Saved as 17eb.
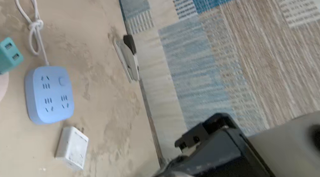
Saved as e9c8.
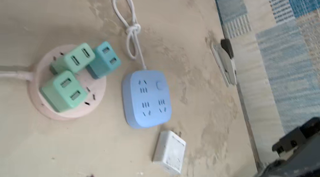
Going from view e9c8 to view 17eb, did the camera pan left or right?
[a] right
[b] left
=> a
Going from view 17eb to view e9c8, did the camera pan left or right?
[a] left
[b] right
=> a
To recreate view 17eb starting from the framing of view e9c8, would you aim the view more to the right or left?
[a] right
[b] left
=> a
